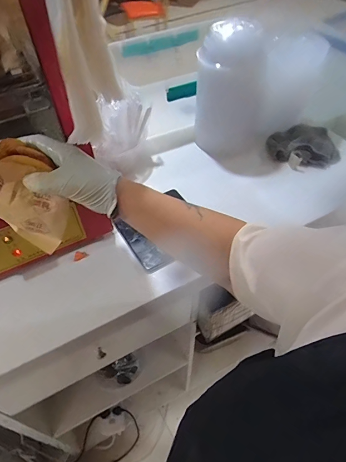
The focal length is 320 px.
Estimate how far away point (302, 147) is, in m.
0.65
